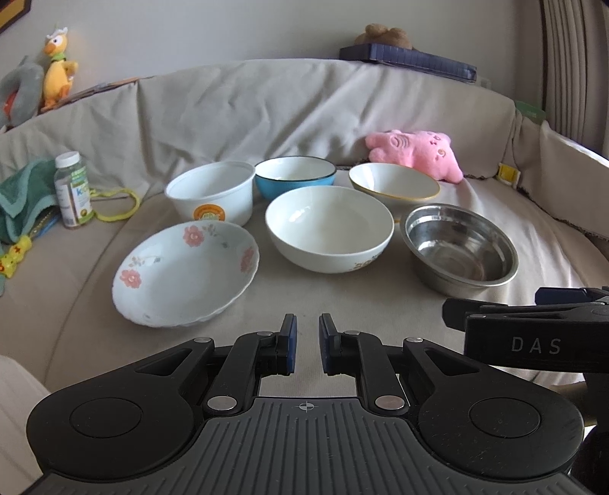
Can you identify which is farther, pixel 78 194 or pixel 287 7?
pixel 287 7

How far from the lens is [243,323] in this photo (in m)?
0.30

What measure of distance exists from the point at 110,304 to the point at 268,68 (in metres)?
0.58

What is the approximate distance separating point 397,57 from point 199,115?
510mm

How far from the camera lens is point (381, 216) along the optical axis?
0.37 m

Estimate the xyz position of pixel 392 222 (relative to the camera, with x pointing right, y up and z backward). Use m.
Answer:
(0.109, 0.036, -0.345)

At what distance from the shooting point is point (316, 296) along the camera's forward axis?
12.89 inches

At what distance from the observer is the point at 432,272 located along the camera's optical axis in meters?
0.30

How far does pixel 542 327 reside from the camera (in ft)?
0.25

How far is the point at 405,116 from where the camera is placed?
658 millimetres

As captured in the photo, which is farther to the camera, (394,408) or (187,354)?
(187,354)

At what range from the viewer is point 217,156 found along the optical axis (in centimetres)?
64.7

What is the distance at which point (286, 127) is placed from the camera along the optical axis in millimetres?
633

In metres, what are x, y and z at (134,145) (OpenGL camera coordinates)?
(-0.438, 0.273, -0.598)

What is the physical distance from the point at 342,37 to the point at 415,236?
751mm

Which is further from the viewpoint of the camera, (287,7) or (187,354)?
(287,7)

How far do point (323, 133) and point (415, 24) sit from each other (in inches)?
24.45

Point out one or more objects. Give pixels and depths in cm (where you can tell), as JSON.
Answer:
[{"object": "white tub", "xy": [211, 196]}, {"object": "blue bowl", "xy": [295, 176]}, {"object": "flowered plate", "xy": [185, 272], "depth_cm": 35.5}]
